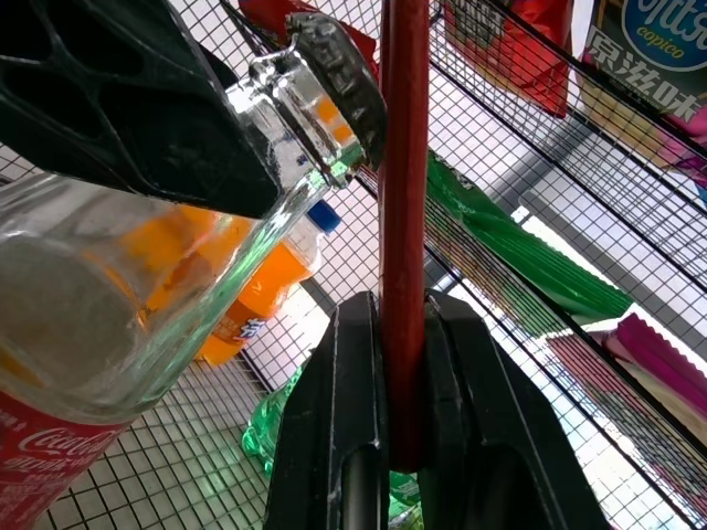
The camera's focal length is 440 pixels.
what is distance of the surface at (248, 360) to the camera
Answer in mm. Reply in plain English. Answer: Depth: 433 millimetres.
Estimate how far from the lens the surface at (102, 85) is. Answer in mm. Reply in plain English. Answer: I'd say 56 millimetres.
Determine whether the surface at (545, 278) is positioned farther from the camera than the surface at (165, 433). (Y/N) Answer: N
